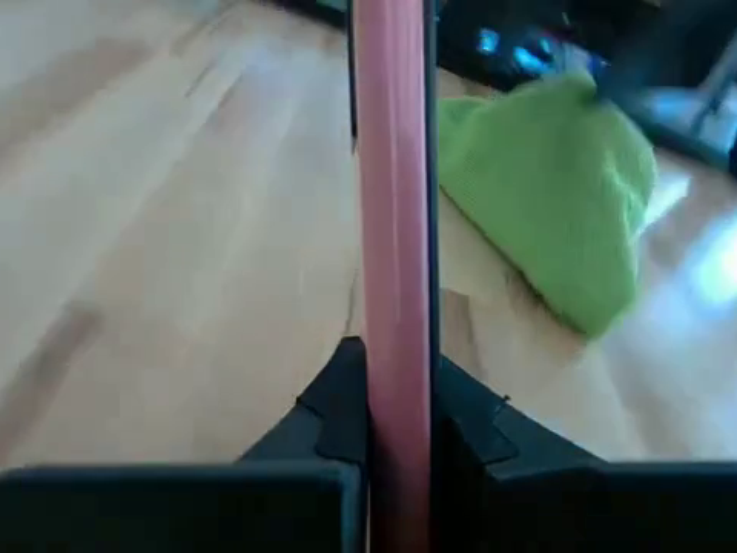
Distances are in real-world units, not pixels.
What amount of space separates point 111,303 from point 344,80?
0.296 metres

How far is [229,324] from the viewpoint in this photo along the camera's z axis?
0.578ft

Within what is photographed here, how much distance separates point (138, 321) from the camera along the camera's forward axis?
165mm

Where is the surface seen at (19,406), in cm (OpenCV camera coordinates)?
(-9.7, 3.6, 13.2)

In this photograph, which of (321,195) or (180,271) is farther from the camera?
(321,195)

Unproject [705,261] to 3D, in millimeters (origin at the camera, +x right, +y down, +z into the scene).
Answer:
(231, -10, 352)

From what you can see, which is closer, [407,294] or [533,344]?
[407,294]

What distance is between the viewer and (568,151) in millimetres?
267

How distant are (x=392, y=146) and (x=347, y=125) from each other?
0.934ft

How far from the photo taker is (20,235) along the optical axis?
0.176 metres

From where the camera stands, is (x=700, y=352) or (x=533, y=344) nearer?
(x=533, y=344)

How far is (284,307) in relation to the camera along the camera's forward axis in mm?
191

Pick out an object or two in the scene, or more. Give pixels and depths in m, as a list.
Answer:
- microfiber cloth (548, 194): 0.259 m
- phone (390, 231): 0.068 m

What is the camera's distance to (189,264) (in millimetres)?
193

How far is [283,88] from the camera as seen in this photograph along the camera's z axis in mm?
352

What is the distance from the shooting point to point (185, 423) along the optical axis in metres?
0.144

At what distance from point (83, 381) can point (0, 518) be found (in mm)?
125

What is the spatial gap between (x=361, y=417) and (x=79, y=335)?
0.124m
